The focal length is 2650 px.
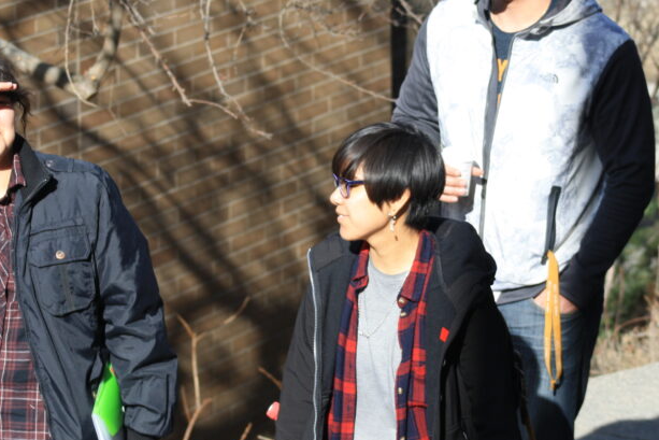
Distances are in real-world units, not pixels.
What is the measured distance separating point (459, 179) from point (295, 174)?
9274mm

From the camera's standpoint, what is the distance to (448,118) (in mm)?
7331

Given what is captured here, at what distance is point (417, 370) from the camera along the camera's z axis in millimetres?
5687

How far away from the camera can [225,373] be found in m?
15.6

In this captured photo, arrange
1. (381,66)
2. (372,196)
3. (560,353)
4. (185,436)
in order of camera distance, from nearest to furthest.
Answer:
(372,196)
(560,353)
(185,436)
(381,66)

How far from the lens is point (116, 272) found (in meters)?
6.29

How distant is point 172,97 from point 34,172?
27.4 feet

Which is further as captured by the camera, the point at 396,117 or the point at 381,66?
the point at 381,66

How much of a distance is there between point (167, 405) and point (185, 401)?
8.65 m

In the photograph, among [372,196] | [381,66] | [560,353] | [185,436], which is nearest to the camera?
[372,196]

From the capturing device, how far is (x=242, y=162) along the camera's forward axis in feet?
51.0

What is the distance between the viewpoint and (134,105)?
46.3 feet

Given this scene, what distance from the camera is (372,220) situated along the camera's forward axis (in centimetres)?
581

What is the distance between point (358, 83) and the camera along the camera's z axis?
16.7 metres

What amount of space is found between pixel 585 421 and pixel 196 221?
3286 mm

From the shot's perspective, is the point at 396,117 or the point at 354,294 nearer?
the point at 354,294

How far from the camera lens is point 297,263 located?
16.6 metres

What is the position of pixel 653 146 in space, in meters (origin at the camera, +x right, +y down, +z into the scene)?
(0.85, -0.19, 6.96)

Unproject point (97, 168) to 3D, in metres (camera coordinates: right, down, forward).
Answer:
(-0.57, -0.13, 6.53)

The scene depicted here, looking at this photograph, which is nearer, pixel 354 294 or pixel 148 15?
pixel 354 294

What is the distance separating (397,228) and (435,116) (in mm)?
1829

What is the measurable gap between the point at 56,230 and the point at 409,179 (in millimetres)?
916

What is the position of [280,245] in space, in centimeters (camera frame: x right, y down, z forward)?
(-30, 16, 1622)
